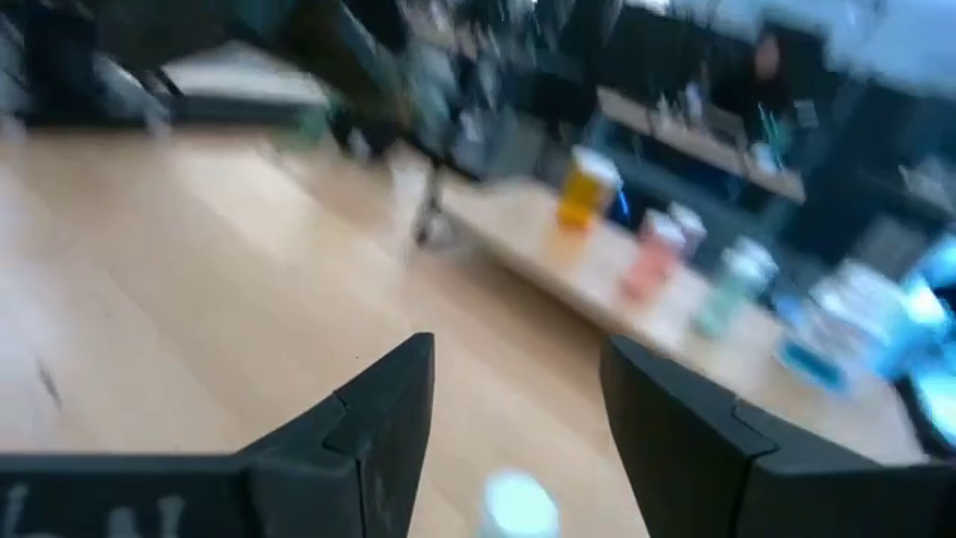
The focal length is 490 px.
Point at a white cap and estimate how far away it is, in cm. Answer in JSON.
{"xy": [519, 516], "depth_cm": 16.1}
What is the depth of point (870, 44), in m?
3.02
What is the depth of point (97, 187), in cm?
35.0
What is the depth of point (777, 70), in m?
2.91
